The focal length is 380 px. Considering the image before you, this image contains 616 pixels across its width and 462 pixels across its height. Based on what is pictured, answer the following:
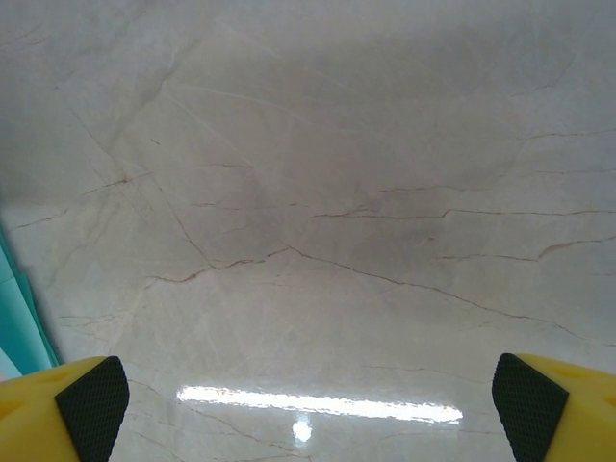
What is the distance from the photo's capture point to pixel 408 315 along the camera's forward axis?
142mm

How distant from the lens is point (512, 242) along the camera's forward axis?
13.3 cm

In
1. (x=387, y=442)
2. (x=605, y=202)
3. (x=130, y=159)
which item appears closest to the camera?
(x=605, y=202)

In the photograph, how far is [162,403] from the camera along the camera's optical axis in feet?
0.559

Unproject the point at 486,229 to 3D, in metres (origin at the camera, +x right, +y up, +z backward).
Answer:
(0.065, 0.001, -0.134)

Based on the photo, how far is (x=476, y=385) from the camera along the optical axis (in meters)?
0.137

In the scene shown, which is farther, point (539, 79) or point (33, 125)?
point (33, 125)

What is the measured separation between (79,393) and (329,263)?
0.094 m

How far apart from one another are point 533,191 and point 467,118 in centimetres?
3.4

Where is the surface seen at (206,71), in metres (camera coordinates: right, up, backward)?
(-0.041, 0.068, -0.158)

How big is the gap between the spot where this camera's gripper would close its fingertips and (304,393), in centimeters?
6.8

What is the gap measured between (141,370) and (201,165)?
0.098 m

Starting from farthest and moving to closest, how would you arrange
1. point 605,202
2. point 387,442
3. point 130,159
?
1. point 130,159
2. point 387,442
3. point 605,202

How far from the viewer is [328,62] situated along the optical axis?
0.478 feet

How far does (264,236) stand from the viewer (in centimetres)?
15.5

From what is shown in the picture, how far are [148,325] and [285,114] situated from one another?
0.111 m

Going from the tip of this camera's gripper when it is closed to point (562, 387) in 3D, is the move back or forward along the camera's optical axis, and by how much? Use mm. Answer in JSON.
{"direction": "back", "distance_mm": 23}

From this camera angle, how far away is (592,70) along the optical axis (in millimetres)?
124

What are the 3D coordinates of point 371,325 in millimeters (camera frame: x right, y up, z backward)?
(26, -36, -146)

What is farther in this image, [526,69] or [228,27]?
[228,27]

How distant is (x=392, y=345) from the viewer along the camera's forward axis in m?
0.144

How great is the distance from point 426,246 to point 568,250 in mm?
47

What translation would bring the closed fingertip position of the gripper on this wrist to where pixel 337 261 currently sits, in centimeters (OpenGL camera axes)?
(1.2, 2.4, -5.5)

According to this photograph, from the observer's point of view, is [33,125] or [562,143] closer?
[562,143]

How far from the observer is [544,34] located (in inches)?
5.01

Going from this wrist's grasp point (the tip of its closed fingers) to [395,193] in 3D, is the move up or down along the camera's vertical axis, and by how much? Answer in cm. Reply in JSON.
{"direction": "up", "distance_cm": 4.9}

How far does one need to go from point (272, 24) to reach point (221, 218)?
0.081 m
